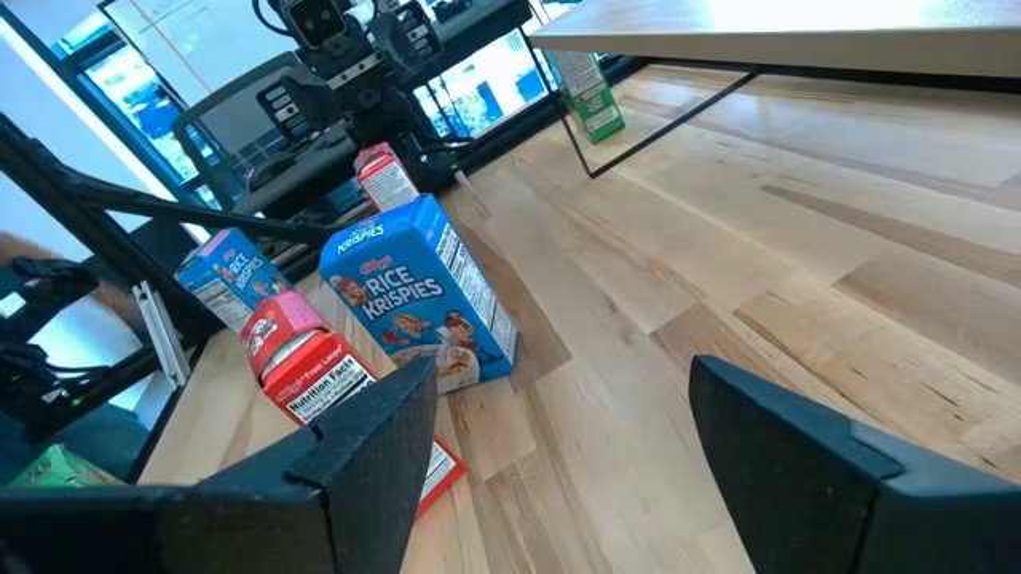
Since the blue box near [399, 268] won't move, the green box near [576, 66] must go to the left in the image to meet it.
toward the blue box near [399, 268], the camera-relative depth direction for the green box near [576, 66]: closer
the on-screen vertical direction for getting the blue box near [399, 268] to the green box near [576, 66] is up
